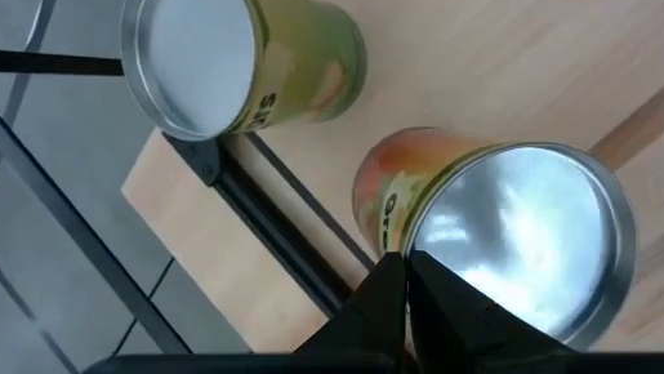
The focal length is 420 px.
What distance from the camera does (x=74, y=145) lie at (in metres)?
1.855

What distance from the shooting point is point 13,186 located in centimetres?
207.6

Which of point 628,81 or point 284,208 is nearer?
point 628,81

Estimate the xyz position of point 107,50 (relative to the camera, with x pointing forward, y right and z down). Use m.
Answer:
(1.702, -0.868, -0.528)

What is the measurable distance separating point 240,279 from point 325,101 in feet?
0.723

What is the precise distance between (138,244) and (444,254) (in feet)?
5.908

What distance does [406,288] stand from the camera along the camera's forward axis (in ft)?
0.293

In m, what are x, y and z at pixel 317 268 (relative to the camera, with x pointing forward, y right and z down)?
(0.320, -0.010, 0.063)

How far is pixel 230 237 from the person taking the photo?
0.370 metres

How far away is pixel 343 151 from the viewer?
0.255 meters

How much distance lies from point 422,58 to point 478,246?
13.0 cm

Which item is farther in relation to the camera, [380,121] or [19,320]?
[19,320]

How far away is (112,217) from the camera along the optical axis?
5.983 ft

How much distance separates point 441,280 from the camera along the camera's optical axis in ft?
0.274

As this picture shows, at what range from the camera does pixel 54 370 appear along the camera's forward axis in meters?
2.266

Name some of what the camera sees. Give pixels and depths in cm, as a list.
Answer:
- green-labelled can [240, 56]: 15.5 cm

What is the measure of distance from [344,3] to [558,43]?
0.377ft

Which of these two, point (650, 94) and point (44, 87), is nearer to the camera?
point (650, 94)
